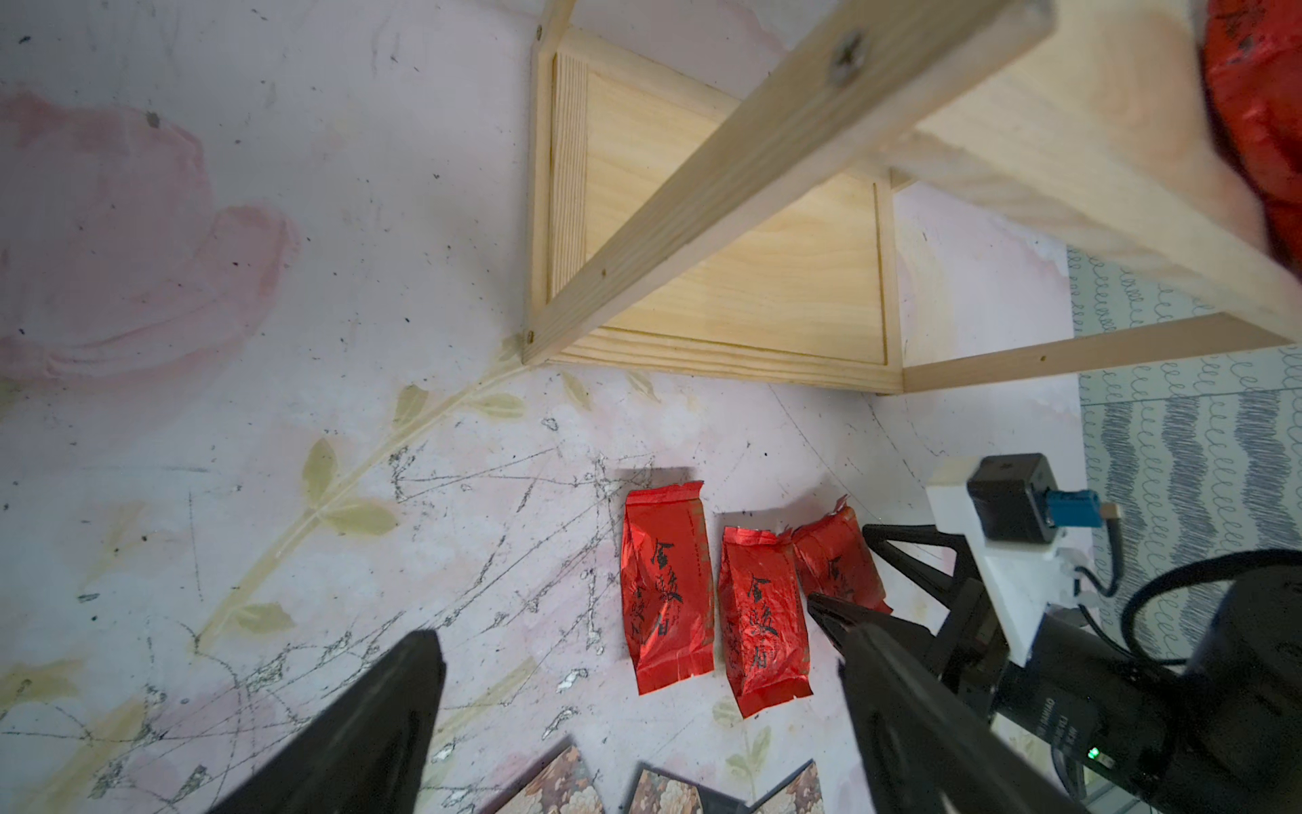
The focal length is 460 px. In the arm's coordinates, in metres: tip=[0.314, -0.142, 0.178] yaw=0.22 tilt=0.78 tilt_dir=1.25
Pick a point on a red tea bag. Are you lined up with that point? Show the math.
Red tea bag: pixel (666, 549)
Spot straight below the gripper: (500, 555)
Gap right in the picture ≈ 0.088 m
Gap up in the picture ≈ -0.001 m
Picture right, in the arm's axes = (cos(yaw), sin(yaw)) = (cos(0.22), sin(0.22)) = (0.976, 0.218)
Picture up, in the arm's axes = (-sin(yaw), cos(yaw)) = (-0.218, 0.976)
Move = gap right × picture right + gap up × picture up = 0.088 × (0.976, 0.218) + (-0.001) × (-0.218, 0.976) = (0.086, 0.018) m
Target = tip + move = (0.314, -0.142) + (0.086, 0.018) = (0.400, -0.124) m
Length of the move = √(0.086² + 0.018²) = 0.088 m
Lined up (within 0.02 m)? 0.088 ≥ 0.02, so no
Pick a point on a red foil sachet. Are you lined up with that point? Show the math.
Red foil sachet: pixel (834, 557)
Spot straight below the gripper: (500, 555)
Gap right in the picture ≈ 0.218 m
Gap up in the picture ≈ -0.014 m
Picture right, in the arm's axes = (cos(yaw), sin(yaw)) = (cos(0.22), sin(0.22)) = (0.976, 0.218)
Picture up, in the arm's axes = (-sin(yaw), cos(yaw)) = (-0.218, 0.976)
Move = gap right × picture right + gap up × picture up = 0.218 × (0.976, 0.218) + (-0.014) × (-0.218, 0.976) = (0.216, 0.034) m
Target = tip + move = (0.314, -0.142) + (0.216, 0.034) = (0.530, -0.108) m
Length of the move = √(0.216² + 0.034²) = 0.219 m
Lined up (within 0.02 m)? 0.219 ≥ 0.02, so no
